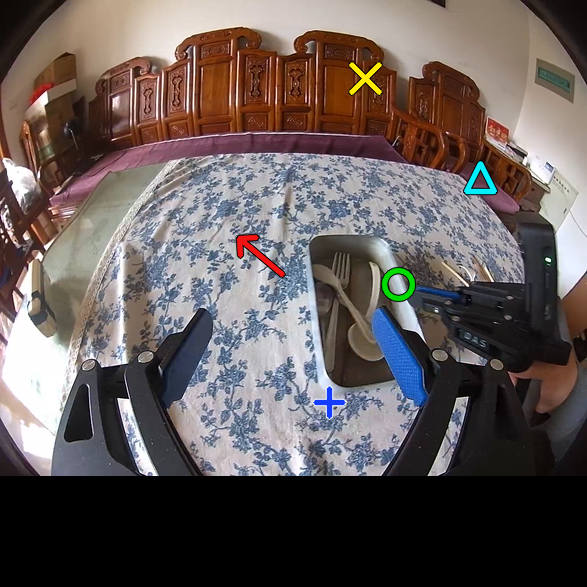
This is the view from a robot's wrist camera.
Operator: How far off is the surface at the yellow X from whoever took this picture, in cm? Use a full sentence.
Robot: From the look of it, the surface at the yellow X is 96.6 centimeters from the camera.
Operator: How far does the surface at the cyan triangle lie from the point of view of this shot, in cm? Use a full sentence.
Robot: The surface at the cyan triangle lies at roughly 94.7 centimeters from the camera.
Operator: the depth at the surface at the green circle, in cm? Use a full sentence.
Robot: Along the camera's viewing axis, the surface at the green circle is 27.8 centimeters out.
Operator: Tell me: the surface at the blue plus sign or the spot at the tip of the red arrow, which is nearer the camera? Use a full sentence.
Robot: Looking at the surface at the blue plus sign and the spot at the tip of the red arrow, what sits nearer the lens is the surface at the blue plus sign.
